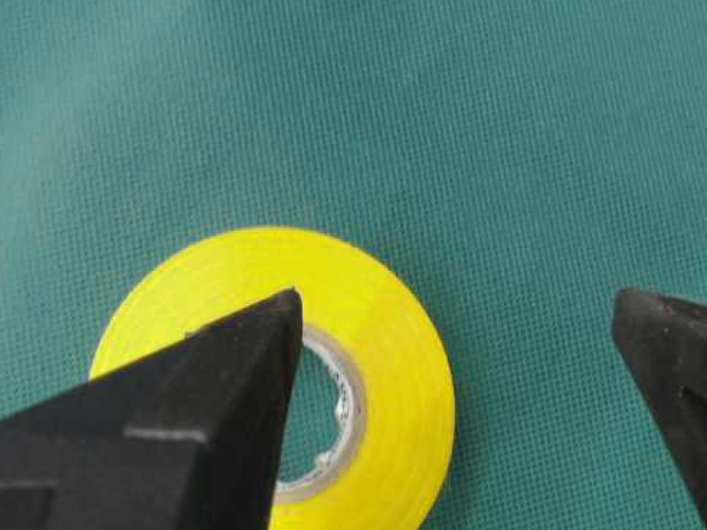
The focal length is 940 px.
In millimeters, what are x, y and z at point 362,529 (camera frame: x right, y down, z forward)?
(2, 53, 187)

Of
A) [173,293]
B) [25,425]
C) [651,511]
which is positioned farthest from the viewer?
[651,511]

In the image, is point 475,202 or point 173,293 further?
point 475,202

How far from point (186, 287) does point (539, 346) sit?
0.08m

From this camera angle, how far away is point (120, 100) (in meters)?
0.21

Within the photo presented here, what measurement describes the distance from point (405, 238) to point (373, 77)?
1.56 inches

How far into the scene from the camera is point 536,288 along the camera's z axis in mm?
219

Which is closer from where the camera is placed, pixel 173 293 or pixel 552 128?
pixel 173 293

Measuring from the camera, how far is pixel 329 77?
8.73 inches

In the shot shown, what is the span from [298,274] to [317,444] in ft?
0.13

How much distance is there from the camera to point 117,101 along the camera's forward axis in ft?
0.70

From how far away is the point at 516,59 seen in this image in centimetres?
22.9

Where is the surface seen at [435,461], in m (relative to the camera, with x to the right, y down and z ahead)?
(0.017, 0.040, 0.191)

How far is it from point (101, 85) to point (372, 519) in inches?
4.49

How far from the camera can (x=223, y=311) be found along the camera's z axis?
0.19 m

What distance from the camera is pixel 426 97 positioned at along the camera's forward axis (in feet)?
0.74

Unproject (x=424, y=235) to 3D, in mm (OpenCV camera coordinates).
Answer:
(16, -7, 218)

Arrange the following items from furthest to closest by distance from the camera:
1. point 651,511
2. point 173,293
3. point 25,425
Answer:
point 651,511 > point 173,293 > point 25,425

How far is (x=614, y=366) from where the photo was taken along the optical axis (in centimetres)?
21.8

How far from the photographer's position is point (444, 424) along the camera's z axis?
0.632 feet

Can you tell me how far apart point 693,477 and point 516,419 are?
0.07 metres

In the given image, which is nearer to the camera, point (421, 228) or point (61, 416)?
point (61, 416)

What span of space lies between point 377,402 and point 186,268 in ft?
0.16
